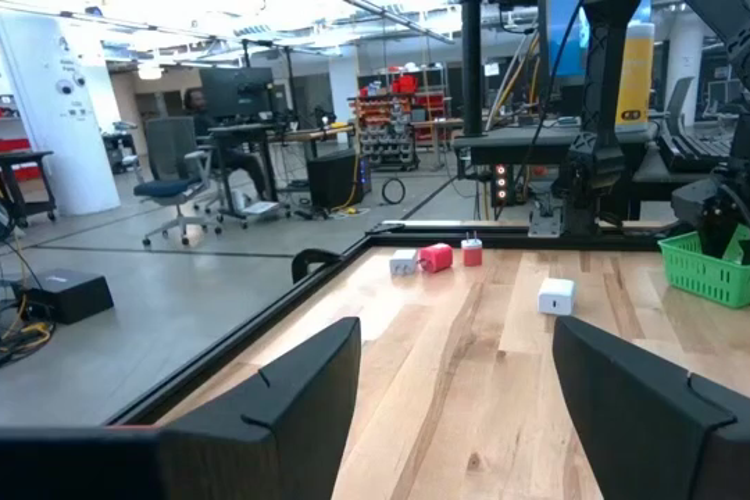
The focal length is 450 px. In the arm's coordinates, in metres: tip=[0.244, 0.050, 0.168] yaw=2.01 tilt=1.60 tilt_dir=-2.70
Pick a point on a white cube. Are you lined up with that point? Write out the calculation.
White cube: pixel (559, 289)
Going straight down, the gripper lands: below the picture
Gap right in the picture: about 0.135 m
Gap up in the picture: about 0.385 m
Picture right, in the arm's axes = (cos(yaw), sin(yaw)) = (cos(2.01), sin(2.01)) = (-0.425, 0.905)
Picture up, in the arm's axes = (-sin(yaw), cos(yaw)) = (-0.905, -0.425)
Move = gap right * picture right + gap up * picture up = 0.135 * (-0.425, 0.905) + 0.385 * (-0.905, -0.425) = (-0.406, -0.041) m
Target = tip + move = (0.244, 0.050) + (-0.406, -0.041) = (-0.162, 0.009) m
Distance to move = sqrt((-0.406)^2 + (-0.041)^2) = 0.408 m
Lined up (within 0.02 m)? 0.408 >= 0.02, so no
